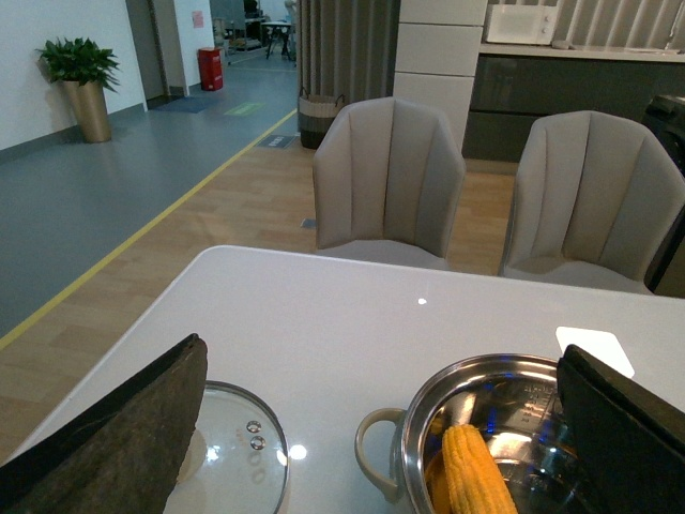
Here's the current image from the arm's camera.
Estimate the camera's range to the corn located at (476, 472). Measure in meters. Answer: 0.335 meters.
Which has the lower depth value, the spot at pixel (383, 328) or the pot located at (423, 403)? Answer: The pot located at (423, 403).
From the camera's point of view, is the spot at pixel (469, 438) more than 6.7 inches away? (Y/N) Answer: Y.
